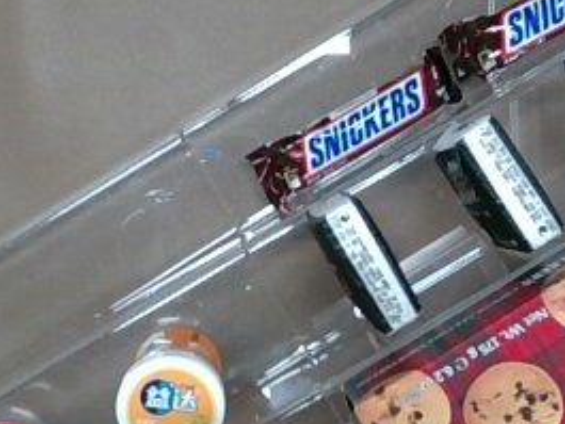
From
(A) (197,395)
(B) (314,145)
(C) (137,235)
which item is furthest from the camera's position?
(C) (137,235)

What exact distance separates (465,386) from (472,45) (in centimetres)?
18.3

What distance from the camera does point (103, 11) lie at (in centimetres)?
57.0

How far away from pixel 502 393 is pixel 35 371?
0.31 meters

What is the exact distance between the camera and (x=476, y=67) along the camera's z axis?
0.47 metres

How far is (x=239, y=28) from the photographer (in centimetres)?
57.5

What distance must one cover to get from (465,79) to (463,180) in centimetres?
6.9

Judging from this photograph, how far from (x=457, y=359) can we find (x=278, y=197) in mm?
127

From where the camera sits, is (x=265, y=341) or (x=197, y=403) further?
(x=265, y=341)

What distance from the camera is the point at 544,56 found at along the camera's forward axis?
46.0cm

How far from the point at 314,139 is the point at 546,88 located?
0.678ft

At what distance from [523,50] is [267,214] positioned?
0.20 metres

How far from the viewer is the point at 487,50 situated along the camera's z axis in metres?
0.46

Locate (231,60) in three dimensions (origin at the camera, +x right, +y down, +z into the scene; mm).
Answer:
(-35, -102, 576)

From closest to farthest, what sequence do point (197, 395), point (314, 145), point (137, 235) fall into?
point (197, 395), point (314, 145), point (137, 235)

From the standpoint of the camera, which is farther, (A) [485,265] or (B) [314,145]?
(A) [485,265]

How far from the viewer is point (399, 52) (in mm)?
578

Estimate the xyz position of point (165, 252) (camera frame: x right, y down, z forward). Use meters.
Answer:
(-0.081, 0.028, 0.579)

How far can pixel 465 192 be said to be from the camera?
45.4cm

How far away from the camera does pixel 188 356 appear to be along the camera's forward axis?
0.42 meters

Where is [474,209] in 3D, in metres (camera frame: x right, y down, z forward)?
(0.103, -0.001, 0.460)

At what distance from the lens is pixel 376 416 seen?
1.395 ft

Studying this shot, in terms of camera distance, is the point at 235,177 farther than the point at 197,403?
Yes
